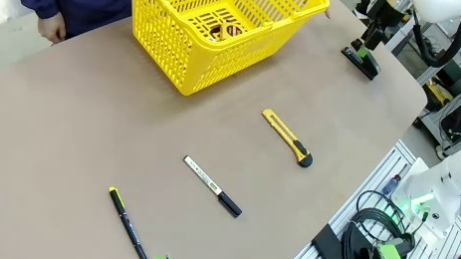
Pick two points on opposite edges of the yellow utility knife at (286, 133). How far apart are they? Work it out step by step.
True size ≈ 14.5 cm
Opposite edges: (267, 108), (309, 165)
Size in pixels = √((309 − 267)² + (165 − 108)²) = 71 px
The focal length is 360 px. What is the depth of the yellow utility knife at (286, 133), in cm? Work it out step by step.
Distance = focal length × true size ÷ size in pixels = 360 × 14.5 ÷ 71 = 73.5 cm
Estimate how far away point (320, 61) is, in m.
0.902
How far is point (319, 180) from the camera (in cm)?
71.7
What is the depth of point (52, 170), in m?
0.518
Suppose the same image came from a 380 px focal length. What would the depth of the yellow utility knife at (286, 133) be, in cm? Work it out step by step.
Distance = focal length × true size ÷ size in pixels = 380 × 14.5 ÷ 71 = 77.6 cm
